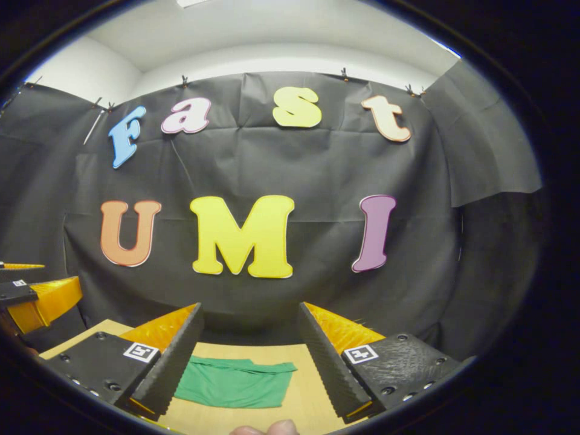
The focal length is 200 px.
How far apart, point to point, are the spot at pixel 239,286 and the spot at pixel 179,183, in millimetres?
About 462 millimeters.
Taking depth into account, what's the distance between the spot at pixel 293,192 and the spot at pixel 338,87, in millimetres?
About 627 millimeters.
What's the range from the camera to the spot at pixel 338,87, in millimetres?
About 674 millimeters.
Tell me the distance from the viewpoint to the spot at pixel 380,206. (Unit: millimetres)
About 632 millimeters.
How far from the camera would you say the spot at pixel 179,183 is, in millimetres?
About 590 millimeters.
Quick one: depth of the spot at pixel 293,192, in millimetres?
About 627 millimeters.
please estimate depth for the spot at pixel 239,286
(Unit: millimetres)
About 603 millimeters.
